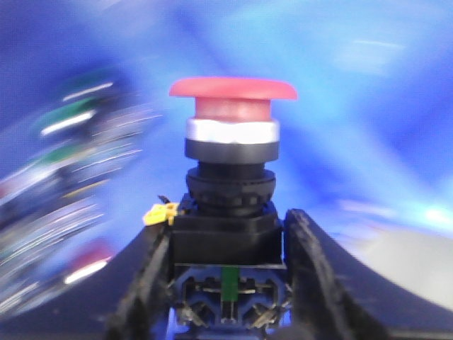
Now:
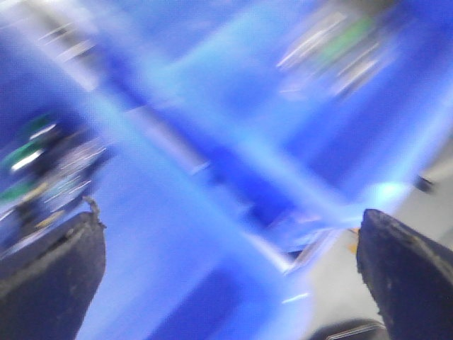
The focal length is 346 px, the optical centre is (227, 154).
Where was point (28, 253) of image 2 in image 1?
on the gripper
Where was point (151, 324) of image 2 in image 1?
hidden
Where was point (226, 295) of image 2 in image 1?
hidden
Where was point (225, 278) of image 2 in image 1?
hidden
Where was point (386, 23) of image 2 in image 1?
out of view
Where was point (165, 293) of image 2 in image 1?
hidden
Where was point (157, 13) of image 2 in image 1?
out of view
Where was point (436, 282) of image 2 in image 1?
on the gripper
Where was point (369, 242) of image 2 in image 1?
on the gripper
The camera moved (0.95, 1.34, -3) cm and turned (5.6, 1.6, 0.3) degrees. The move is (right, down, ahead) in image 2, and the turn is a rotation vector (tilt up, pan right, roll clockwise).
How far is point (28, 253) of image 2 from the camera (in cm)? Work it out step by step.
In image 1: it moves with the camera, so can't triangulate
Depth ~ 7.3 cm
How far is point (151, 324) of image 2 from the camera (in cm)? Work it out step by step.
In image 1: hidden, so can't triangulate
Depth ~ 33.6 cm
